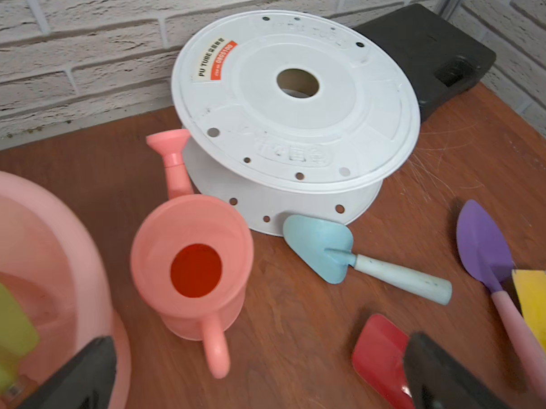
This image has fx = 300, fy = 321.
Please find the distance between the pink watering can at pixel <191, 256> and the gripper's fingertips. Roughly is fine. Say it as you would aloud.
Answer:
Sixteen centimetres
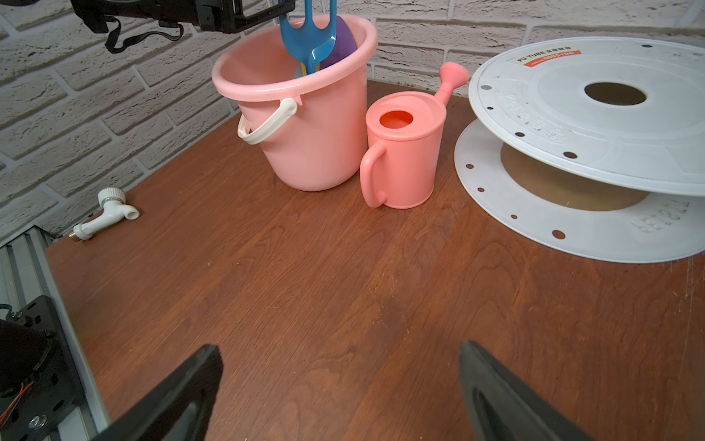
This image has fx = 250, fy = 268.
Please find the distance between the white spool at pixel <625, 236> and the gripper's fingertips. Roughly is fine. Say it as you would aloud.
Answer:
Thirty-seven centimetres
